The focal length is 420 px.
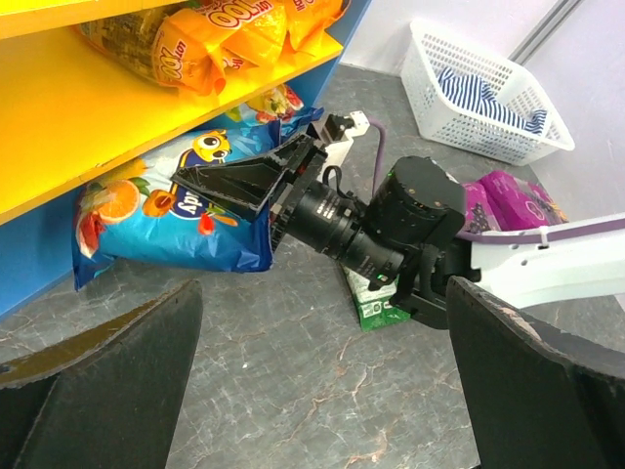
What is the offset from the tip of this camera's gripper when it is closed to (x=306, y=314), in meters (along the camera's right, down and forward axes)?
(-0.010, 0.072, 0.335)

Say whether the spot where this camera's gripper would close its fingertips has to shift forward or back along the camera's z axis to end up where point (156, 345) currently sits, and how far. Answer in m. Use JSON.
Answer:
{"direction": "back", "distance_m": 0.039}

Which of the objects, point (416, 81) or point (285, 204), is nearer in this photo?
point (285, 204)

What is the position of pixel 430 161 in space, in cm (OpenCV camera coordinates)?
(9.6, -5.9, 33.9)

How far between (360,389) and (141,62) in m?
0.38

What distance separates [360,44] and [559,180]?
0.52 m

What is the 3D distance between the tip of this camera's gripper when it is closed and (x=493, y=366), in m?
0.06

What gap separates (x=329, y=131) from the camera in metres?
0.42

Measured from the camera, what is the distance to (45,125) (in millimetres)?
317

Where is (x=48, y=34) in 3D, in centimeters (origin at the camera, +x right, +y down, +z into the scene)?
(-22.3, -16.9, 36.3)

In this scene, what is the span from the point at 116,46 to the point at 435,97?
1.722ft

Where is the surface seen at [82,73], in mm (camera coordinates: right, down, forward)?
(-190, -133, 355)

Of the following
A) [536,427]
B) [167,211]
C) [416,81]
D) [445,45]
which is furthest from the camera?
[445,45]

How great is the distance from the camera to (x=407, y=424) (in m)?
0.46

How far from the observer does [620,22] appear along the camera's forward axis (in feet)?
2.58

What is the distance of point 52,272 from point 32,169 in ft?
0.43

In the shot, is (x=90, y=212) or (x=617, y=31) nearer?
(x=90, y=212)

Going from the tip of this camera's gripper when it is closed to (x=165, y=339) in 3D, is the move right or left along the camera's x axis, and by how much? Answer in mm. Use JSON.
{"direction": "left", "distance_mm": 43}

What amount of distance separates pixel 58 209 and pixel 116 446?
40.2 centimetres

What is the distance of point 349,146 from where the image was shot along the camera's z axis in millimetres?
428

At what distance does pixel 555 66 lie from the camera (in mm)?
903

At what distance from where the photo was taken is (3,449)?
2.36 inches

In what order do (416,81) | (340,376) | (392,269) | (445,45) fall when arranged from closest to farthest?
(392,269) < (340,376) < (416,81) < (445,45)

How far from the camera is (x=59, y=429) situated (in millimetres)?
71

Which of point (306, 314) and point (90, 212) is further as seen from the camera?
point (306, 314)

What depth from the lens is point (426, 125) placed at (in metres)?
0.77

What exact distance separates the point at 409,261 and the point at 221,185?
174 mm
